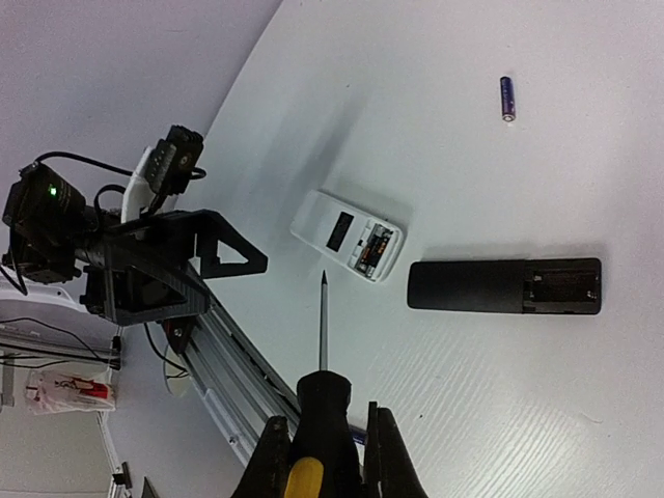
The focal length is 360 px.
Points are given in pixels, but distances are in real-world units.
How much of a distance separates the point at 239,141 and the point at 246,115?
5.0 cm

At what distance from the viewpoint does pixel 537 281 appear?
8.43 inches

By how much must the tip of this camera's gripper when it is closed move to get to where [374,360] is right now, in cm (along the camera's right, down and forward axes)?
(4.4, 4.5, 20.7)

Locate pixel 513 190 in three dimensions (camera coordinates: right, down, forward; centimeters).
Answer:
(14.7, -4.6, 25.0)

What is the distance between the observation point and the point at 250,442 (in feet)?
1.180

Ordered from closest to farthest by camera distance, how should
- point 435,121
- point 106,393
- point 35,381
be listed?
point 435,121
point 35,381
point 106,393

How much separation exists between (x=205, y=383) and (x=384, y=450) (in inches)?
17.06

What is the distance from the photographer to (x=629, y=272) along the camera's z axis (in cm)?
17.8

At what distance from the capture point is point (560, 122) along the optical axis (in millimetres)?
230

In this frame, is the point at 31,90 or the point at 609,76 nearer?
the point at 609,76

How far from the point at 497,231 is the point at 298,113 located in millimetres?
321

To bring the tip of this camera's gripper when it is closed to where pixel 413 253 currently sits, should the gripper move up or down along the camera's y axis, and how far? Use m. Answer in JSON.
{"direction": "up", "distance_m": 0.049}

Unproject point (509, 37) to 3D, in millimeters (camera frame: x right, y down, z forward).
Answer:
(179, -205, 271)

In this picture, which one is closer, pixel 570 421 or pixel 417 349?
pixel 570 421

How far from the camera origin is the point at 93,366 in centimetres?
67.3

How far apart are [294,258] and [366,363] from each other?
15.0 cm

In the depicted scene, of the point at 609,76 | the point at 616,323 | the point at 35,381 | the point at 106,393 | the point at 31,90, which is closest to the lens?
the point at 616,323

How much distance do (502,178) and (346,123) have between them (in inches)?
7.92

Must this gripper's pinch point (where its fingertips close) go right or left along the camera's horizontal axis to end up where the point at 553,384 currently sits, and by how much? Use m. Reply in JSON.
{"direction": "right", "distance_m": 0.157}

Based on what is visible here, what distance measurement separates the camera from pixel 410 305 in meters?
0.278

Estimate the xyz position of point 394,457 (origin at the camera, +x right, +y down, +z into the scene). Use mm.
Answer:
(16, 47, 70)

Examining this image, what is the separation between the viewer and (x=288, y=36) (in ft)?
1.796

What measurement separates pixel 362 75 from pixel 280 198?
7.26 inches

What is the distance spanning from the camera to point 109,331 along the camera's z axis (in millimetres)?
706

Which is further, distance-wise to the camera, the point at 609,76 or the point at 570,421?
the point at 609,76

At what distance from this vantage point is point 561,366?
0.645 ft

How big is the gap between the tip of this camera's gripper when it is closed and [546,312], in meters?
0.190
